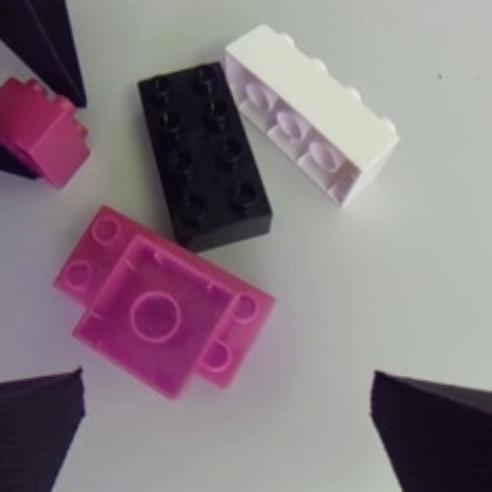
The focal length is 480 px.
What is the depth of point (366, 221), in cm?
16.8
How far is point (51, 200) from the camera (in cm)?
17.1
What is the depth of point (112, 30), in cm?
19.2
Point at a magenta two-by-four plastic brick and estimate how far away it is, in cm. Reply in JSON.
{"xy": [175, 314], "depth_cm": 12.0}
